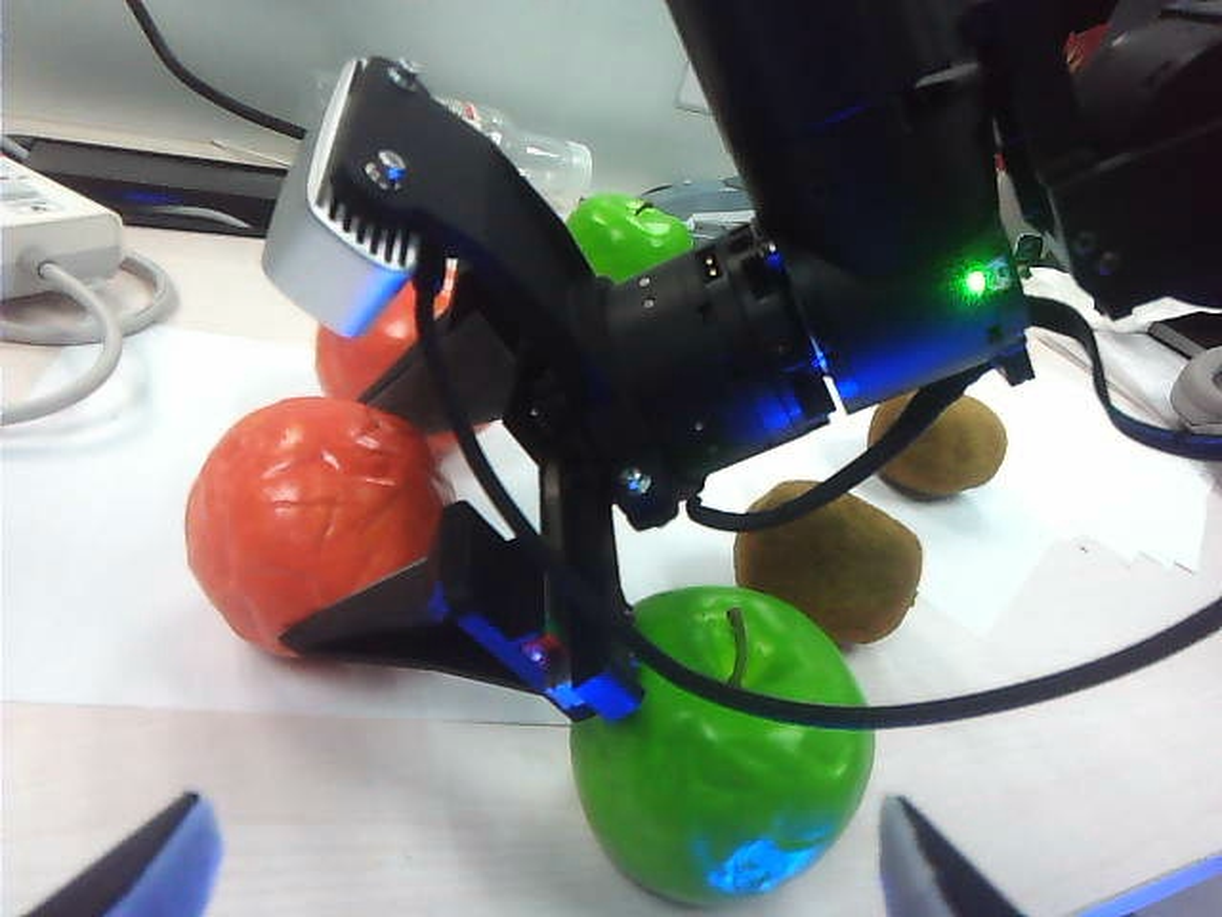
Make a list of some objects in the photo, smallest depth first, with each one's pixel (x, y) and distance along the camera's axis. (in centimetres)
1. green apple: [697, 801], 20.2 cm
2. brown kiwi: [852, 568], 31.3 cm
3. white power strip: [41, 218], 35.4 cm
4. brown kiwi: [967, 446], 43.2 cm
5. clear plastic bottle: [560, 170], 65.4 cm

